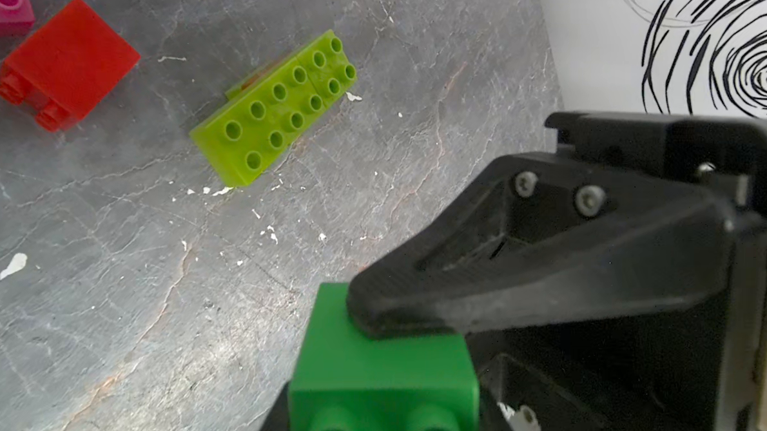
the lime plate width (real) - 3.5 centimetres.
the lime plate depth from viewpoint - 21.5 centimetres.
